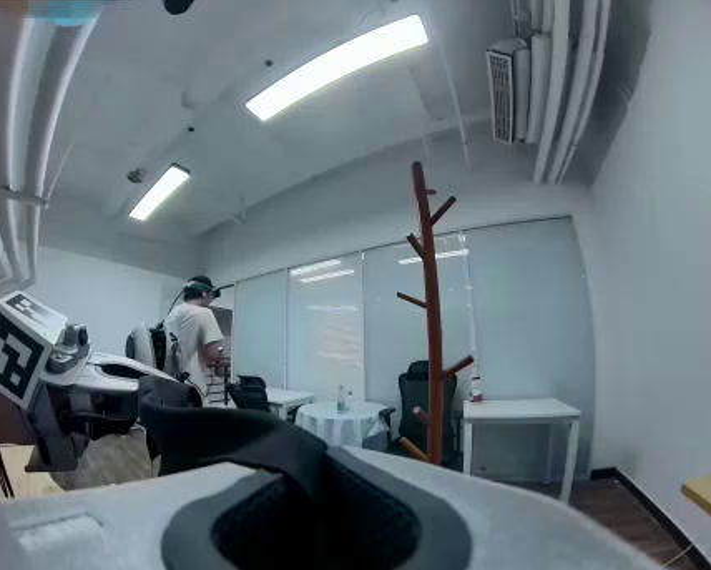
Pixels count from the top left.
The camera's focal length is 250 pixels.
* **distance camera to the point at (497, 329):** 219 cm.
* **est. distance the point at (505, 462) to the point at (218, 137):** 427 cm.
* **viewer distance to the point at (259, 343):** 330 cm.
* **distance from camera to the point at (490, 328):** 222 cm.
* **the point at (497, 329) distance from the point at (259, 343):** 292 cm.
